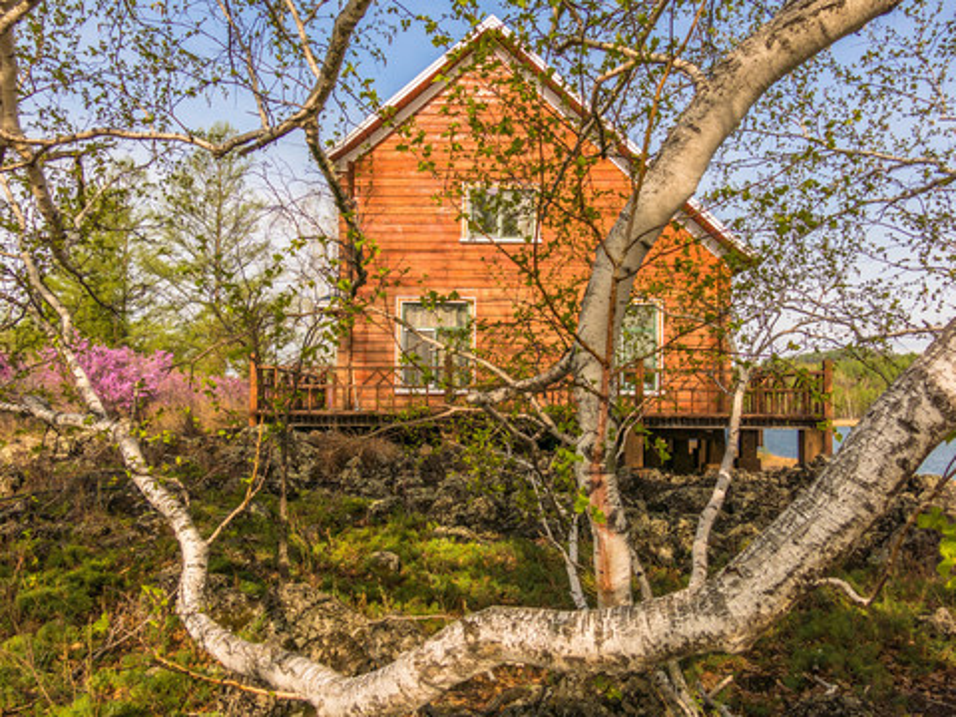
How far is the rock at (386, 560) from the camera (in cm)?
681.1
